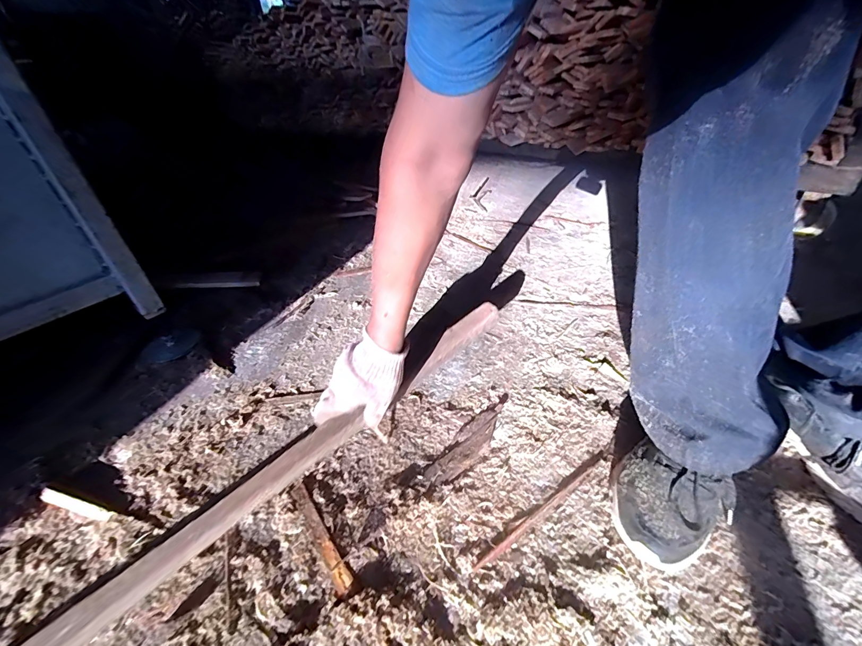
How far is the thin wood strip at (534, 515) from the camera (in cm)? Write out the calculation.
Edge pixels: (476, 572), (603, 451)
Real size ≈ 22.2 cm
Apparent size = √((603 − 476)² + (572 − 451)²) = 175 px
Focal length ≈ 370 px
Depth = focal length × real size ÷ apparent size = 370 × 22.2 ÷ 175 = 46.9 cm
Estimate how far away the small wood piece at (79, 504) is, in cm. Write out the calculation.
Edge pixels: (40, 492), (110, 518)
Real size ≈ 10.1 cm
Apparent size = √((110 − 40)² + (518 − 492)²) = 75 px
Depth = focal length × real size ÷ apparent size = 370 × 10.1 ÷ 75 = 49.8 cm
